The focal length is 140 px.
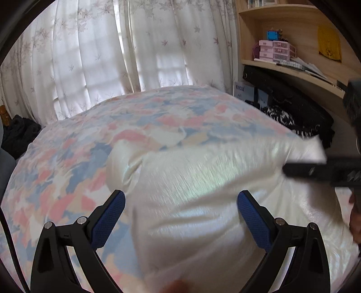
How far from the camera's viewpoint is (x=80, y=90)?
0.852m

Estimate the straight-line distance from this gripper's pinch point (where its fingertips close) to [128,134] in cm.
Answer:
41.9

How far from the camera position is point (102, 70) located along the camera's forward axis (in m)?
0.824

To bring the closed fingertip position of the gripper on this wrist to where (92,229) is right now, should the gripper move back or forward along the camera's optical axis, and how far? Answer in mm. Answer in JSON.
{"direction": "back", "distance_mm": 71}

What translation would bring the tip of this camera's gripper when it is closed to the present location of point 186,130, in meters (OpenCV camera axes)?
(0.023, -0.110, 0.349)

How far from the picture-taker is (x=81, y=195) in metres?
0.293

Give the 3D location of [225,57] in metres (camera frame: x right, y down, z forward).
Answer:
(0.363, -0.753, 0.862)

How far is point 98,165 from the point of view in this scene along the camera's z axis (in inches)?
14.83

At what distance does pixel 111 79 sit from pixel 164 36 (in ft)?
1.797

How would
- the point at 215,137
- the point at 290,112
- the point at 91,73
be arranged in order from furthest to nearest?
the point at 91,73
the point at 290,112
the point at 215,137

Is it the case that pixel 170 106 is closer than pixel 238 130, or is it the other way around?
pixel 238 130

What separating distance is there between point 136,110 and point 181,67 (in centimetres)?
67.0

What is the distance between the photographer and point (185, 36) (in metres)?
0.804

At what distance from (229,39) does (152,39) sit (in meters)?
0.634

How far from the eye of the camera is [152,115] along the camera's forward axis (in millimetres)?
598

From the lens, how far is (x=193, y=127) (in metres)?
0.493

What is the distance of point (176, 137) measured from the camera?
17.76 inches

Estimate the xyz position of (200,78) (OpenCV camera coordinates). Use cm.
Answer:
(17.7, -61.8, 103.4)

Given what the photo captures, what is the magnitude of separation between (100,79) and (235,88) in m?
1.164

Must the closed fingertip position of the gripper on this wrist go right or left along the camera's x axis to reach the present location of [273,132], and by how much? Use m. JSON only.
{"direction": "right", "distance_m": 0.353}

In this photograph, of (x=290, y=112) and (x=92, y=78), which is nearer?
(x=290, y=112)

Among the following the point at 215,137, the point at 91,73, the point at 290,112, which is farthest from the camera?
the point at 91,73

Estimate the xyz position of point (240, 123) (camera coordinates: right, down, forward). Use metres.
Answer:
(0.236, -0.115, 0.493)

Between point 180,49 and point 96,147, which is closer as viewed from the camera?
point 96,147

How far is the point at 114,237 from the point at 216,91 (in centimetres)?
91.0

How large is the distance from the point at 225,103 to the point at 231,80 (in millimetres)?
555

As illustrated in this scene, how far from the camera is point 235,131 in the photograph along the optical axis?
45.6 centimetres
